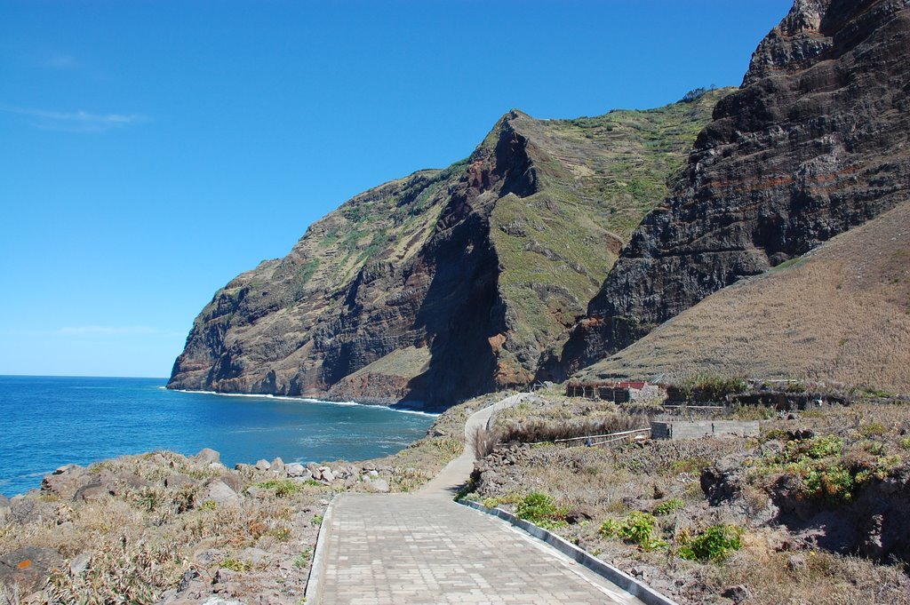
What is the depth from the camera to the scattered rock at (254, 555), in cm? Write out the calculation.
Edge pixels: (241, 554), (267, 554)
Physical size across the view ≈ 33.4 cm
Size in pixels = 267 − 241 = 26 px
Focal length ≈ 710 px
Distance from the camera = focal length × physical size / size in pixels = 710 × 33.4 / 26 = 912.1 cm
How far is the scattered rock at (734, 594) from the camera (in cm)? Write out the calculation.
Edge pixels: (721, 594), (751, 594)
Physical size across the view ≈ 29.3 cm
Size in pixels = 751 − 721 = 30 px
Distance from the camera = focal length × physical size / size in pixels = 710 × 29.3 / 30 = 693.4 cm
